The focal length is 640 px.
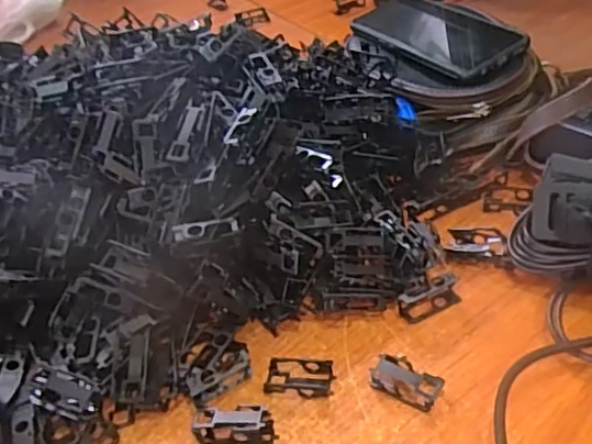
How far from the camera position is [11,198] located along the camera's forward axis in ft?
1.534

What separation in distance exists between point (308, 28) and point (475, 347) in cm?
48.1

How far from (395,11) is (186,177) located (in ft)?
0.978

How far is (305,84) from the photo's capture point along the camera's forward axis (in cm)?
51.6

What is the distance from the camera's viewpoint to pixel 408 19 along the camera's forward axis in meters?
0.581

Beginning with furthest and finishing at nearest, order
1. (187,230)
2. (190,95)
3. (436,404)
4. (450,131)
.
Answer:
(450,131)
(190,95)
(187,230)
(436,404)

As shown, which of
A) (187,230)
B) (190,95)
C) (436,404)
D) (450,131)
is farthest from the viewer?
(450,131)

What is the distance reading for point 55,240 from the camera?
0.417 meters

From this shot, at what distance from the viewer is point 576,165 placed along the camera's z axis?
0.376 m

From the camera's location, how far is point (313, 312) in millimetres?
412

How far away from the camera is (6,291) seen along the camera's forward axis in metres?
0.413

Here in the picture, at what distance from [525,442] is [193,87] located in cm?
30.4

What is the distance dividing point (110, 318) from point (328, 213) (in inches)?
5.90

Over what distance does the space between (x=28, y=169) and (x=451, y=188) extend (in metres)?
0.299

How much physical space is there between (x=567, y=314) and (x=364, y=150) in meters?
0.186

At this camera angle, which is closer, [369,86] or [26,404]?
[26,404]

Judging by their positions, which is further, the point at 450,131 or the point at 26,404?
the point at 450,131

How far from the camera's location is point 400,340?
0.385 meters

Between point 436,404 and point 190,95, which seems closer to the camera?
point 436,404

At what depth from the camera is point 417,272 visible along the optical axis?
0.405 m

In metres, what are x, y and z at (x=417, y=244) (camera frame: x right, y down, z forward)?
(0.080, 0.015, 0.411)

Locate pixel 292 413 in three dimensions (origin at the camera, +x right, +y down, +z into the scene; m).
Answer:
(-0.001, 0.108, 0.363)

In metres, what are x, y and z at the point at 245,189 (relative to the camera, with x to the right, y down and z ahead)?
(-0.032, -0.021, 0.414)
